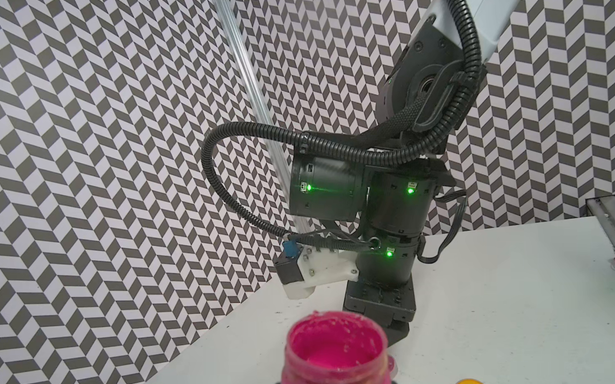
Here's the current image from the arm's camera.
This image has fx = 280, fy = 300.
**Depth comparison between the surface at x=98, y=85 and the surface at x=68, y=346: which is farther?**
the surface at x=98, y=85

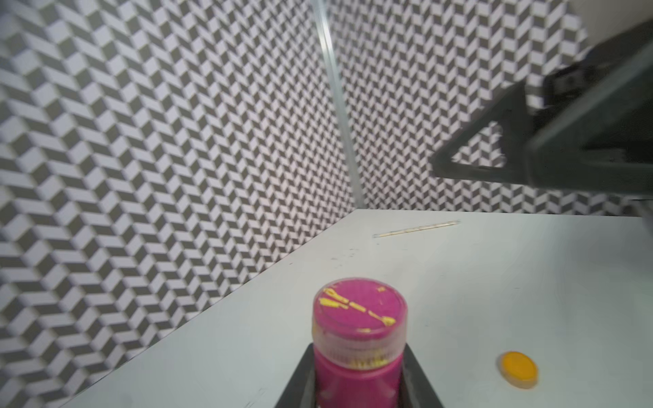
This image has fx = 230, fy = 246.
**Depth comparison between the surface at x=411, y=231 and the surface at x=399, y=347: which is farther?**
the surface at x=411, y=231

